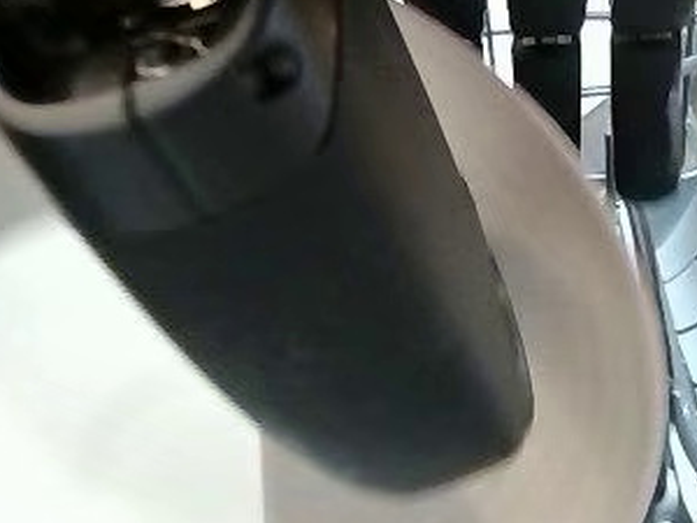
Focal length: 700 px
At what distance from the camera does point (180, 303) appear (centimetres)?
approx. 6.7 cm
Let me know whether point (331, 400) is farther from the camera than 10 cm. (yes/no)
no
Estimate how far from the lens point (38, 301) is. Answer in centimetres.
approx. 17.8 cm
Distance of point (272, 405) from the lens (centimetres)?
approx. 8.0 cm
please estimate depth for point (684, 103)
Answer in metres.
approx. 0.140 m
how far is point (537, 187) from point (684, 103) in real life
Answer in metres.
approx. 0.047 m
